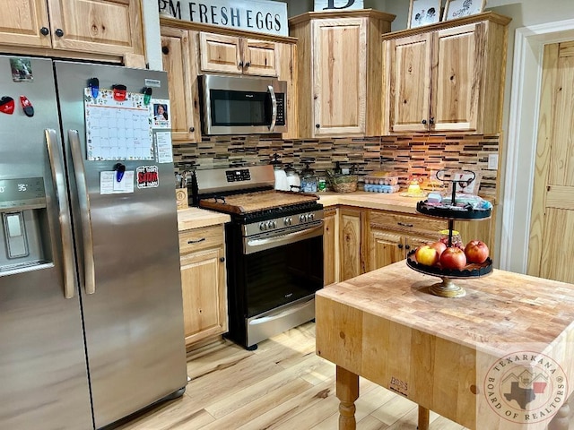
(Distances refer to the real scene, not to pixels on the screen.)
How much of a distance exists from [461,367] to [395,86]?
2642 mm

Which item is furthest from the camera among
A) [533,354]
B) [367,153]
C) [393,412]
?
[367,153]

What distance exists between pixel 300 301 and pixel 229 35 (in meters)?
1.98

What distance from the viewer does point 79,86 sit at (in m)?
1.88

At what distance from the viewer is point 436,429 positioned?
2.14m

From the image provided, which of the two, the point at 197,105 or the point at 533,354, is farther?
the point at 197,105

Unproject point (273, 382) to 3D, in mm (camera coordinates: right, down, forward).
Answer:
(-82, 992, 2611)

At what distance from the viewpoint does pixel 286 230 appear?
3053 mm

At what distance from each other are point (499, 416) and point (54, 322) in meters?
1.74

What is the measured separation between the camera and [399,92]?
3439 millimetres

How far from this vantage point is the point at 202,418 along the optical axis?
7.52ft

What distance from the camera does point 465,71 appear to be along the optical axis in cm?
306

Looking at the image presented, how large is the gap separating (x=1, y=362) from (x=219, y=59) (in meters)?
2.21

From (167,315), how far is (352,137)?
2.30 m

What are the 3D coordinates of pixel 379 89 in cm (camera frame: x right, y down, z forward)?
(75, -102, 356)

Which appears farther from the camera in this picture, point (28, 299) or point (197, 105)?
point (197, 105)

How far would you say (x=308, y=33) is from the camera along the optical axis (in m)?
3.43

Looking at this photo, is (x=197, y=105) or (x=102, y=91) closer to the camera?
(x=102, y=91)

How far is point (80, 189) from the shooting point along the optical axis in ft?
6.10

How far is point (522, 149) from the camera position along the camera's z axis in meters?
3.16

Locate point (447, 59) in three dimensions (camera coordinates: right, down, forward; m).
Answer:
(1.14, -1.11, 3.14)

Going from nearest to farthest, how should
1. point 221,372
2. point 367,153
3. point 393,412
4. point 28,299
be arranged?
point 28,299, point 393,412, point 221,372, point 367,153

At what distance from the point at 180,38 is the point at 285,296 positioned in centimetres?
188
